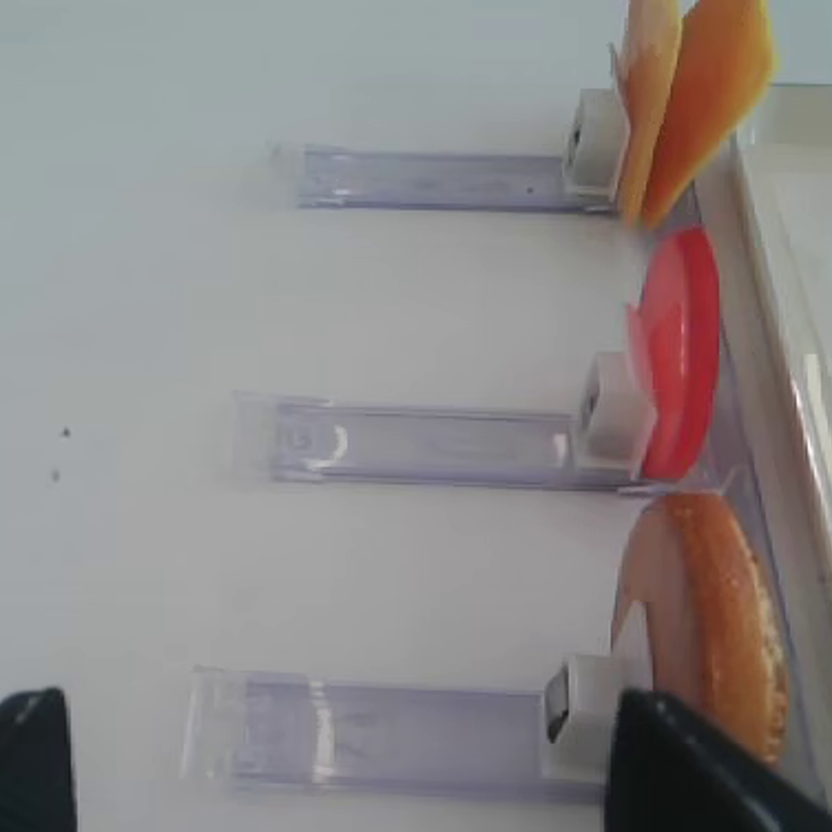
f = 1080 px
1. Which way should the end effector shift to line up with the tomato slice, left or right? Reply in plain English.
Right, I think.
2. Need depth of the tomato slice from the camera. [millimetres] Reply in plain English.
It's 350 mm away.
